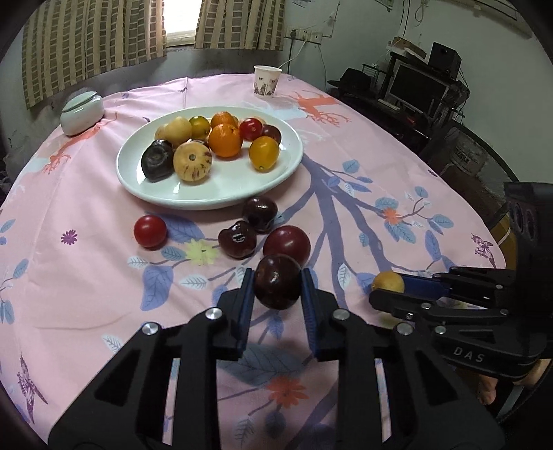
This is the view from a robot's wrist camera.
From this vantage point, how far off is the larger red plum seen at x=286, y=245? No need to be exact. 0.17 m
How far is the larger red plum seen at x=286, y=245 to the red tomato seen at x=150, y=231? No need to be exact. 0.12 m
quick check: the dark plum seen at x=277, y=285 or the red tomato seen at x=150, y=231 closer to cam? the dark plum
how far away is the paper cup seen at x=266, y=81 from the camera in this shot
No need to be exact. 0.45 m
